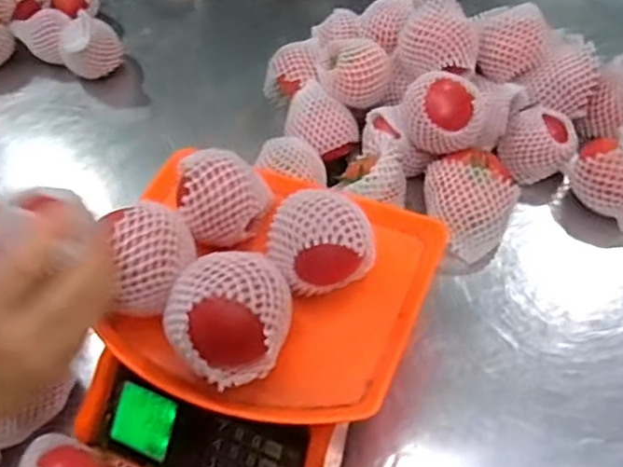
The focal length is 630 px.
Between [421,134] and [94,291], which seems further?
[421,134]

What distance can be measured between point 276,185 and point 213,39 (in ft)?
1.38

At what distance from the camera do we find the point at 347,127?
744 millimetres

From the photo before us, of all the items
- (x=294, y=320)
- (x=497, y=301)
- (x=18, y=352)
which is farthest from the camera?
(x=497, y=301)

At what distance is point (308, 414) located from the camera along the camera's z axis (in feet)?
1.58

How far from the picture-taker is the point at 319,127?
0.74 metres

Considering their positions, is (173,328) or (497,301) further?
(497,301)

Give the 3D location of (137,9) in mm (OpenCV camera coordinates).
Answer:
(-273, -353, 972)

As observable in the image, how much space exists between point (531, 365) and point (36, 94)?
763mm

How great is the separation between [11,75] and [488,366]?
2.637ft

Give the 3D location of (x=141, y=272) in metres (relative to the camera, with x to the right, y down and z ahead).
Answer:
(-0.132, 0.030, 0.495)

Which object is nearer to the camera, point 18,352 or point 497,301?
point 18,352

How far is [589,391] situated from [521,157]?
10.16 inches

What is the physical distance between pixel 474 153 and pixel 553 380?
0.24m

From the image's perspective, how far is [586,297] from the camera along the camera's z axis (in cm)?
62.9

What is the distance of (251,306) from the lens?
45.8 cm

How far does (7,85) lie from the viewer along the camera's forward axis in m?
0.94

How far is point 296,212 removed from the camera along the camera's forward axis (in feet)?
1.62

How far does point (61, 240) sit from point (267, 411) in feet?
0.70

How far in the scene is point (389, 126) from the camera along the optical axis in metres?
0.69

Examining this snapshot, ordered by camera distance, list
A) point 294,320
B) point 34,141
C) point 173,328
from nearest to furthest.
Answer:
point 173,328, point 294,320, point 34,141

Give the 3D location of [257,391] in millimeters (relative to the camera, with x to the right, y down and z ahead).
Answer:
(-41, 121, 493)

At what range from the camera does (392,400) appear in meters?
0.59
